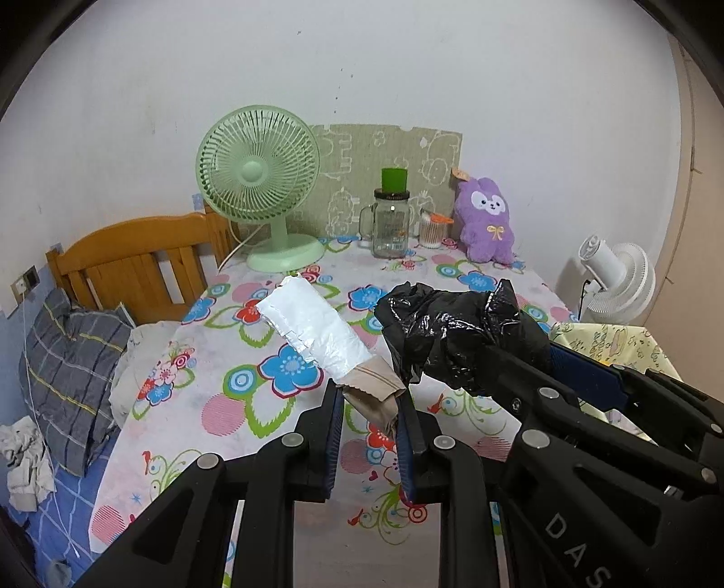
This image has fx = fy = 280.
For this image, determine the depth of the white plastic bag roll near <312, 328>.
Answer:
11.7 centimetres.
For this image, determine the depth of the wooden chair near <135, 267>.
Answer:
63.5 centimetres.
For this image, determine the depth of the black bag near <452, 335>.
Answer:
11.4 centimetres.
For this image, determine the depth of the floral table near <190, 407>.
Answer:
27.0 centimetres.
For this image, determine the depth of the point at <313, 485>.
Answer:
6.6 centimetres.
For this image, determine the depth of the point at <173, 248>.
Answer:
62.4 centimetres.
